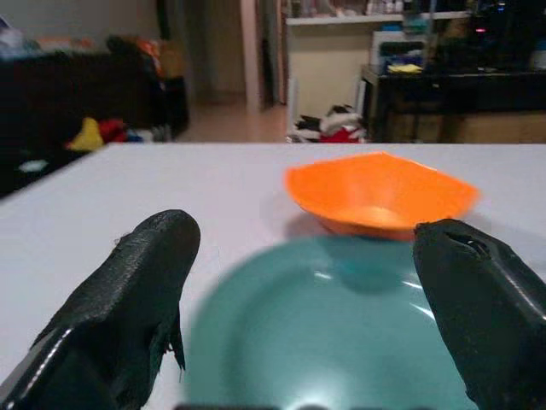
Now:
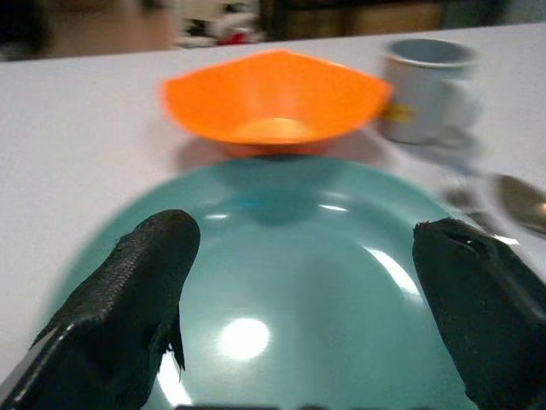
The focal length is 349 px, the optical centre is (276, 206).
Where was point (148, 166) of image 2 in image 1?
[263, 232]
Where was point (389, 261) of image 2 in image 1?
hidden
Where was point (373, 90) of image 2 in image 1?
[464, 192]
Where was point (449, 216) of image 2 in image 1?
hidden
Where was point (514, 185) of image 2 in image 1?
out of view
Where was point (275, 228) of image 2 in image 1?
[363, 296]
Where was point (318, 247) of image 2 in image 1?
[401, 319]
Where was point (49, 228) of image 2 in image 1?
hidden
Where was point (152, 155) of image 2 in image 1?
[266, 224]
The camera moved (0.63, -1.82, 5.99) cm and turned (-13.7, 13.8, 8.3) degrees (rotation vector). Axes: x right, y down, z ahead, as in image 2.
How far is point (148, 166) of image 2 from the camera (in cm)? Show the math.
In image 1: (263, 232)
Lens distortion: small
Corrected for the turn = (263, 232) rotated by (13.7, -13.8, -8.3) degrees = (174, 155)
Parallax in x = 174 − 148 = 26 px
Pixels from centre = 174 − 276 = -102 px
Depth = (focal length × move right − pixels from centre × move ahead) / parallax = (349 × 0.63 − (-102) × 5.99) / 26 = (219.87 − (-610.98)) / 26 = 830.85 / 26 = 32.0 cm
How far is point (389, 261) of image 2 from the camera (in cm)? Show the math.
In image 1: hidden, so can't triangulate
Estimated depth ≈ 21.9 cm
